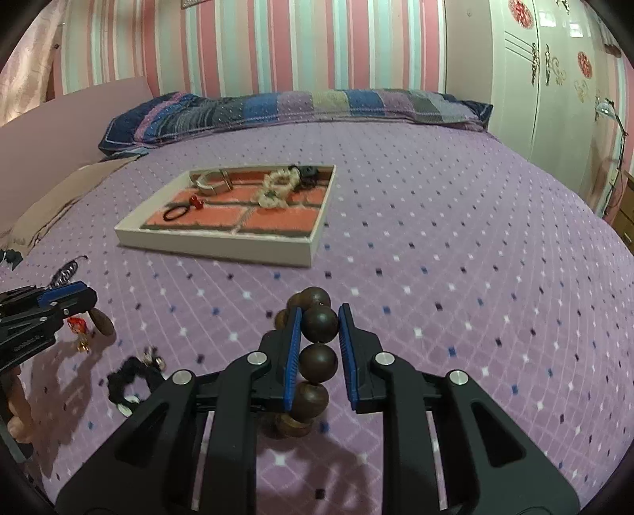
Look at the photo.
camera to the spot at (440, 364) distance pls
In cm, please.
16.5 centimetres.
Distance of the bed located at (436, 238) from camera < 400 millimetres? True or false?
True.
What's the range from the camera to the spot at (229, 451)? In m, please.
0.038 metres.
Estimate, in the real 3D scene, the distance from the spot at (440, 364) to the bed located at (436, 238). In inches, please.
7.3 inches.
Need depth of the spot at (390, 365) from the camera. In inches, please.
2.7 inches.
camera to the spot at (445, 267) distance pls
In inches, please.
10.0 inches.
